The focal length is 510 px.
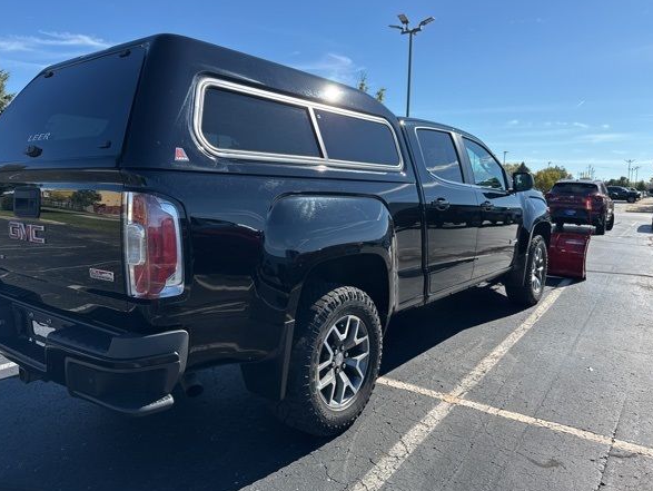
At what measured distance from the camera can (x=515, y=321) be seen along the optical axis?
564cm

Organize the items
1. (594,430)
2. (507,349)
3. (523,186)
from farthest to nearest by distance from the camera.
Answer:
(523,186), (507,349), (594,430)

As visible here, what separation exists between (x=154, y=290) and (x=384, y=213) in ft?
5.51

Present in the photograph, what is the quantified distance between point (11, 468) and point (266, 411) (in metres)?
1.46

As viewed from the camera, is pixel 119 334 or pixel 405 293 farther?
pixel 405 293

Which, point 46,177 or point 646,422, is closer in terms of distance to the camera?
point 46,177

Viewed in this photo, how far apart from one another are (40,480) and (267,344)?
1.37 meters

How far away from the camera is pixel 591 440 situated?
310 centimetres

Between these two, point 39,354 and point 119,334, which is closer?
point 119,334

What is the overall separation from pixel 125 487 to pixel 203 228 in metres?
1.42

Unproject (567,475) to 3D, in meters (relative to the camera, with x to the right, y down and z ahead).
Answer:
(1.30, 1.24, 2.73)

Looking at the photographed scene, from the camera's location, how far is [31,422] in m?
3.24

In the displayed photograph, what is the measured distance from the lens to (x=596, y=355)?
456cm

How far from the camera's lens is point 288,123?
2.92 m

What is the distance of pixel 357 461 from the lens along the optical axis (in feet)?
9.36

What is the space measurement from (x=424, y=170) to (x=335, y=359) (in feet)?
5.77

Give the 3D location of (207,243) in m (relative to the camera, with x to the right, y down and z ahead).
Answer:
(-0.54, -0.01, 2.28)

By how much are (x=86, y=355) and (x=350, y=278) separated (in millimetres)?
1710

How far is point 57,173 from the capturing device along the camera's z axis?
2.44 metres

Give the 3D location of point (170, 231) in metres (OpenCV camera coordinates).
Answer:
(-0.67, -0.06, 2.16)

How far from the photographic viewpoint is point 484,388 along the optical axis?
383 cm

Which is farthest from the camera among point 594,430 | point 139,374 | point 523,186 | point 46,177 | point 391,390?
point 523,186

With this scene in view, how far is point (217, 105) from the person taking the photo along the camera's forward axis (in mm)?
2547
